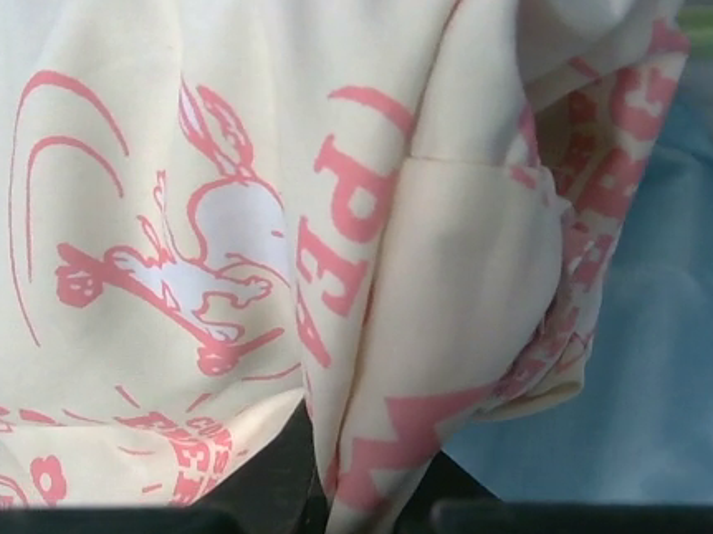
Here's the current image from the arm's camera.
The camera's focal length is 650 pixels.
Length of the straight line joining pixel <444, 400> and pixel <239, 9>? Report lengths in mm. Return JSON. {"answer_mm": 56}
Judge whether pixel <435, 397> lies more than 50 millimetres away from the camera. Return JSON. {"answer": true}
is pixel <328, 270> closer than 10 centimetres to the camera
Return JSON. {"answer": true}
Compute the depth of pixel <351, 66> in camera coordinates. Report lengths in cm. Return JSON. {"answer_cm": 7.7}
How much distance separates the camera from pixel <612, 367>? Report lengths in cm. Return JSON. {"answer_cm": 32.9}
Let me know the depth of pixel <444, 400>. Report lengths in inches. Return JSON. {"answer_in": 3.1}
